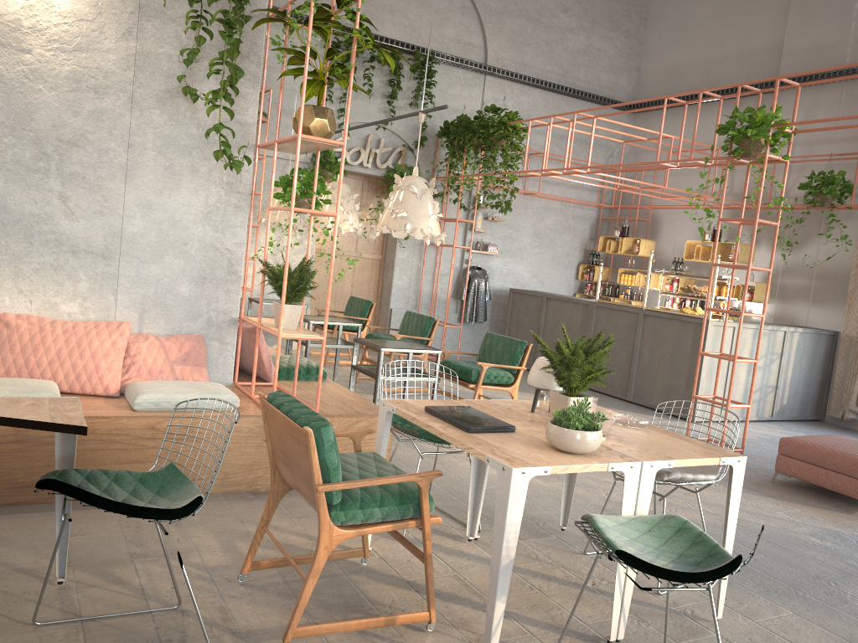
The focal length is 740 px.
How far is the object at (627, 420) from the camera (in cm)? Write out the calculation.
Opposite edges: (610, 416), (648, 426)
True span ≈ 20.6 cm
Apparent span = sqrt((648 - 610)^2 + (426 - 416)^2) = 39 px
Depth = focal length * true span / apparent span = 740 * 20.6 / 39 = 390.9 cm
